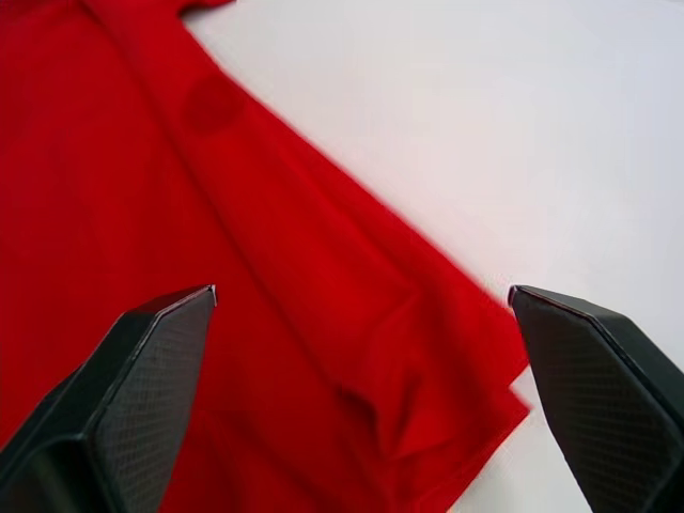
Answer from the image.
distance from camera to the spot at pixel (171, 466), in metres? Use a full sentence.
Along the camera's viewing axis, the spot at pixel (171, 466) is 0.075 metres out.
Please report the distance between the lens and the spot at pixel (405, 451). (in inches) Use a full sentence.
From the viewpoint of this photo, the spot at pixel (405, 451) is 4.8 inches away.
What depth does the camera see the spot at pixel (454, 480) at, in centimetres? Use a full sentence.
From the lens, the spot at pixel (454, 480) is about 12.6 centimetres away.
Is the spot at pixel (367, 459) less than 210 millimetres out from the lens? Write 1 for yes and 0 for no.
1
